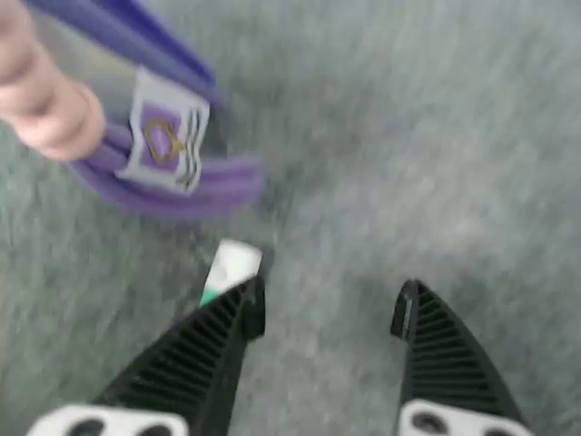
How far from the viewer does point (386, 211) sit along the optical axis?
0.20 m

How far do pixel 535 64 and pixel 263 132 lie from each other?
0.15 metres

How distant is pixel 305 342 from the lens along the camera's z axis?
0.18 m

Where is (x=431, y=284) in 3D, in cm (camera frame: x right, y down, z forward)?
(5.8, 2.9, 18.2)

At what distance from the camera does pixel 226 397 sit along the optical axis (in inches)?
3.75

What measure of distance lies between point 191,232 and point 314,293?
0.07 m

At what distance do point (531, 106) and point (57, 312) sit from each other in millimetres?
255

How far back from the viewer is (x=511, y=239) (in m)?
0.19

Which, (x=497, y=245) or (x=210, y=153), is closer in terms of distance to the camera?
(x=497, y=245)

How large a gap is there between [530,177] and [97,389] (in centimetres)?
22.2

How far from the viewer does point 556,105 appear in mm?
208

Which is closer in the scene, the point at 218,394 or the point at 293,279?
the point at 218,394

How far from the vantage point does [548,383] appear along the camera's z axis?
16.4 cm

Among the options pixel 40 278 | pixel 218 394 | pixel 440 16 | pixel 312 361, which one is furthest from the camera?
pixel 440 16

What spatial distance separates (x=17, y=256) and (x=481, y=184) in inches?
9.16

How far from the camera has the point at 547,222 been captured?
187 millimetres

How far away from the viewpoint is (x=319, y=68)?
230 millimetres

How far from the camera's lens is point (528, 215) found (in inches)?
7.45

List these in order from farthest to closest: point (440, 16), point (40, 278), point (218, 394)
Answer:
point (440, 16)
point (40, 278)
point (218, 394)

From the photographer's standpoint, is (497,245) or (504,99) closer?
(497,245)

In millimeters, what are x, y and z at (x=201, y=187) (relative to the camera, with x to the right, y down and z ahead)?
(-50, -16, 208)

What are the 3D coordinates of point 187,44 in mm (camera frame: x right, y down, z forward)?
(-67, -103, 245)

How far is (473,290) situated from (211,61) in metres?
0.19
